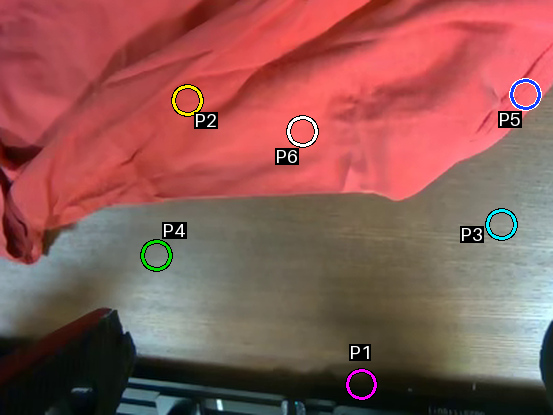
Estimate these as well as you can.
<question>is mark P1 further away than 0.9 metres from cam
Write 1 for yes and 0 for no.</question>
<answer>0</answer>
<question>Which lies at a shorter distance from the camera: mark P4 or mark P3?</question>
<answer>mark P3</answer>
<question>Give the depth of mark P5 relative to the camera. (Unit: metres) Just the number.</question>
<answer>0.258</answer>
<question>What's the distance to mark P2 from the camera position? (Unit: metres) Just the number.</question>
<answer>0.322</answer>
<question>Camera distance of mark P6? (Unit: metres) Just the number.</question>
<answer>0.309</answer>
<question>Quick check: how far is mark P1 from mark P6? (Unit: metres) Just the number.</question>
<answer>0.231</answer>
